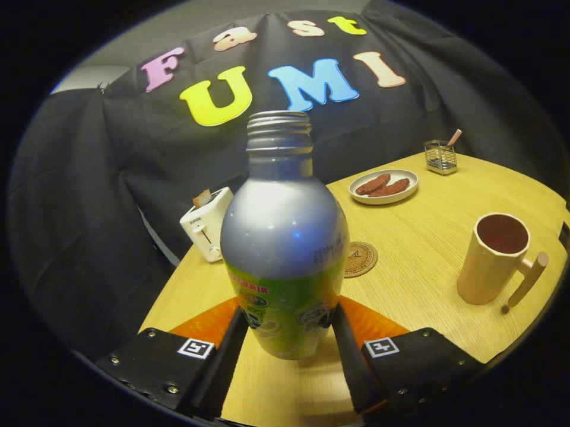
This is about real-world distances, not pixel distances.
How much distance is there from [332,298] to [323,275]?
3.0 centimetres

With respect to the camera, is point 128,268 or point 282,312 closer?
point 282,312

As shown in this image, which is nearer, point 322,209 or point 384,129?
point 322,209

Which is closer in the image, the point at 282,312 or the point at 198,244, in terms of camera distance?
the point at 282,312

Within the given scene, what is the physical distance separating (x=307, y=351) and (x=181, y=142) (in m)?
0.85

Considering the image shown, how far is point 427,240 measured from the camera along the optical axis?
0.872ft

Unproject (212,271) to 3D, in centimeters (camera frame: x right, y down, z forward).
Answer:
(-18.8, 16.8, 45.4)

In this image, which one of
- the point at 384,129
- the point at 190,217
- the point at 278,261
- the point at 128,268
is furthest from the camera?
the point at 384,129

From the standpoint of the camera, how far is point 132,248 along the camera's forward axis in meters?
0.63

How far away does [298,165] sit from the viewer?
0.08 m

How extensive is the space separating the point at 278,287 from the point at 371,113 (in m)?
0.90

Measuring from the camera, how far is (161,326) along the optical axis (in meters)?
0.30

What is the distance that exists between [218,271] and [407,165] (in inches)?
28.53

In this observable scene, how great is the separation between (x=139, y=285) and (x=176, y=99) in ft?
3.04

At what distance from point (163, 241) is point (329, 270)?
3.242 feet

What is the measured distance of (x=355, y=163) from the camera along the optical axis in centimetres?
77.3

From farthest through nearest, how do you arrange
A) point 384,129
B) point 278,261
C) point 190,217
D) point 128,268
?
point 384,129 > point 128,268 > point 190,217 > point 278,261

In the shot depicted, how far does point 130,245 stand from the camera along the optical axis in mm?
629

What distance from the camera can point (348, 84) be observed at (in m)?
0.63

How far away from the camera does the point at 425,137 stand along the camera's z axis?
0.73 metres

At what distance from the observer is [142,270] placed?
2.129ft

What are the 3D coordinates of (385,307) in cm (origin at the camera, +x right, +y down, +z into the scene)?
(13.1, 14.1, 20.2)

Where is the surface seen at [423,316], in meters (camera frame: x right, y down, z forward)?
(0.167, 0.142, 0.158)
